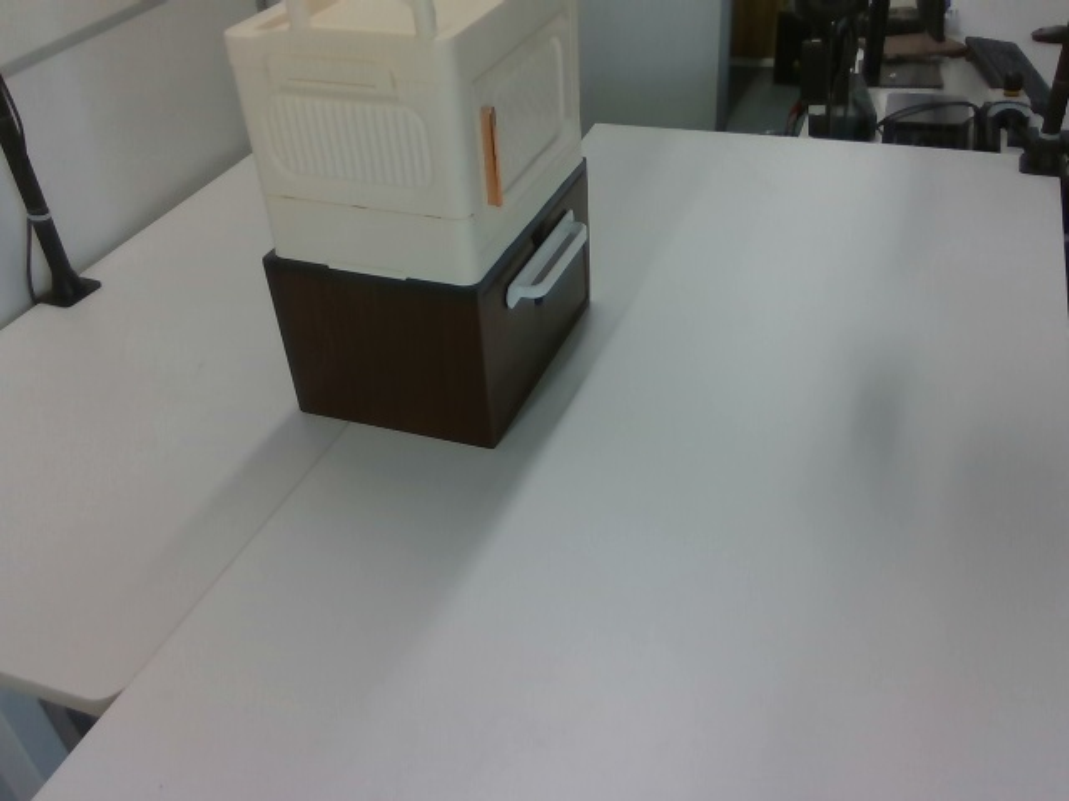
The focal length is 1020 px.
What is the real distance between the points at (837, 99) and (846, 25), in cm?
9.6
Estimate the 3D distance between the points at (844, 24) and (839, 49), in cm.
3.6
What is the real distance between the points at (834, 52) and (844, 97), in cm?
10.6
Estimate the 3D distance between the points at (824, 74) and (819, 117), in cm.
5.4
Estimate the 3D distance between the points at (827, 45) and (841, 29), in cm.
5.8
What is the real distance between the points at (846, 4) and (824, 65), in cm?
6.3
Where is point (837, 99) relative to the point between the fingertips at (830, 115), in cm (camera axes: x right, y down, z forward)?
1.6, -2.7, 3.0
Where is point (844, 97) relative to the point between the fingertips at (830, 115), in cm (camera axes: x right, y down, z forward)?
2.2, -2.8, 2.6
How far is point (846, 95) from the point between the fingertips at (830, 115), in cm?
4.4
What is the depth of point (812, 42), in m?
1.006
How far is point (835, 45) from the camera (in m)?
1.033
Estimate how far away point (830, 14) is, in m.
1.012
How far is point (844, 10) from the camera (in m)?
1.009
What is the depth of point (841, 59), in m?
1.036
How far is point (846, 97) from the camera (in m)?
1.133
